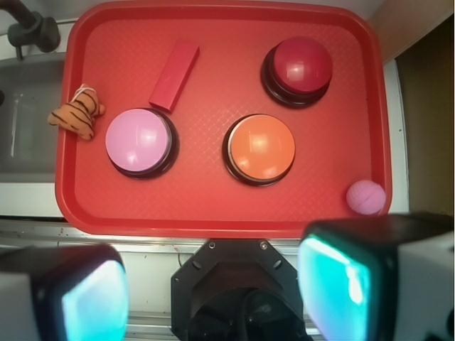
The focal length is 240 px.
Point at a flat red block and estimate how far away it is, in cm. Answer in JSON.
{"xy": [175, 74], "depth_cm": 27.8}
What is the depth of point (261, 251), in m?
0.264
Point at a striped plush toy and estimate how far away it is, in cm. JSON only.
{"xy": [77, 113], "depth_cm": 25.4}
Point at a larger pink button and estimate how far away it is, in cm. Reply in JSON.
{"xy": [139, 141], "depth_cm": 25.2}
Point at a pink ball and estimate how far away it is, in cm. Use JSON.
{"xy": [366, 197], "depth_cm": 26.2}
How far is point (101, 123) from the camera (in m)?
0.286
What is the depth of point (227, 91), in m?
0.291
